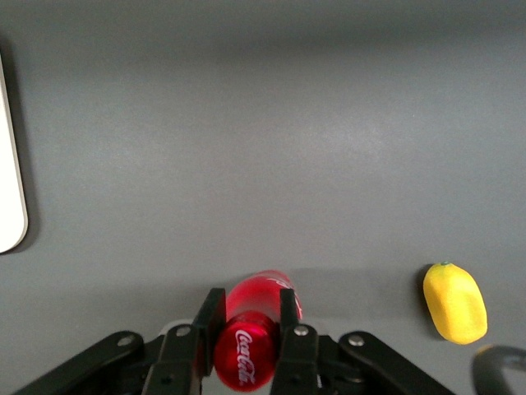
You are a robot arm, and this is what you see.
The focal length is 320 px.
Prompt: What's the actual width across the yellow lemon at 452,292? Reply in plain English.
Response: Close to 49 millimeters.

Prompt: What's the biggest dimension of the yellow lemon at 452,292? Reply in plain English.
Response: Roughly 79 millimeters.

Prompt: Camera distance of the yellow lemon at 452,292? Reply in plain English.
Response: That's 301 millimeters.

